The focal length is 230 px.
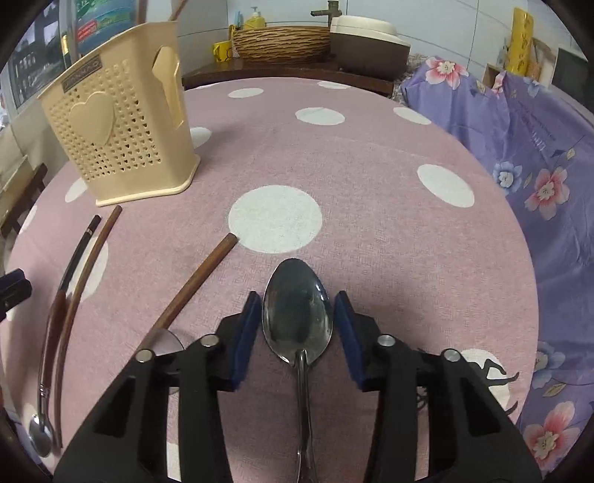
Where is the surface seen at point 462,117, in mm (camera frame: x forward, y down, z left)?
(433, -331, -450)

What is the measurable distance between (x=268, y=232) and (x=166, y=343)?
0.100 m

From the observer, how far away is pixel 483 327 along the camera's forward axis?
11.0 centimetres

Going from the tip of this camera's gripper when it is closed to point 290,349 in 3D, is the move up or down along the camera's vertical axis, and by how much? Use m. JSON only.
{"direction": "down", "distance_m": 0.019}

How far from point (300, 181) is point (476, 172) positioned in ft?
0.779

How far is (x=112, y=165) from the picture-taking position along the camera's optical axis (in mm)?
151

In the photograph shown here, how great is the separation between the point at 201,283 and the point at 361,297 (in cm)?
9.9

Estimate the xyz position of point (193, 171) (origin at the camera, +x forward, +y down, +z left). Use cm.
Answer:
(20.2, -6.7, 10.3)

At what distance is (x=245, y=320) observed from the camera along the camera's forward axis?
0.306ft

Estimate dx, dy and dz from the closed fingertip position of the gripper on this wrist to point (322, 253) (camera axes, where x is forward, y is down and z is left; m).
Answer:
(0.020, -0.027, -0.015)

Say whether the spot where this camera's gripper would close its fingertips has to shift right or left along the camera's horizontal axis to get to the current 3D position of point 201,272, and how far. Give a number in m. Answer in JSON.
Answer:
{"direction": "left", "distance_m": 0.062}

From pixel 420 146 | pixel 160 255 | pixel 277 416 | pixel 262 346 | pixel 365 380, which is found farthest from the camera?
pixel 420 146

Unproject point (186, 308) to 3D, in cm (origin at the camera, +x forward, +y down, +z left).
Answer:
(12.4, 4.3, 6.8)

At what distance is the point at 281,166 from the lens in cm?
20.8

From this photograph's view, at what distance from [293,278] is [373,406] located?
0.084 metres

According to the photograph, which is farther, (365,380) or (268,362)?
(268,362)

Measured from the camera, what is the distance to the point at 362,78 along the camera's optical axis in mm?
506

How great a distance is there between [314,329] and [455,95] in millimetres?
673

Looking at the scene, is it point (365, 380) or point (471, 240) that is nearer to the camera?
point (365, 380)

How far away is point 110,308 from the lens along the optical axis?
11.8cm

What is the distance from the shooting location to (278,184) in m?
0.192

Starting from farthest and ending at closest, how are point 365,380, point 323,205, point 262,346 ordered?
point 323,205 > point 262,346 > point 365,380

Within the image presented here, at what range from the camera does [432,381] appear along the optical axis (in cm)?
6.0

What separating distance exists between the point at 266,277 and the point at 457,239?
0.510ft

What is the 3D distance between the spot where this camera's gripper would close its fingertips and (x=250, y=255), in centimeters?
4.6

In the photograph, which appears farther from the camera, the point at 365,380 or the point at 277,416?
the point at 277,416

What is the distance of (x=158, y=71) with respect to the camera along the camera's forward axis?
0.358 ft
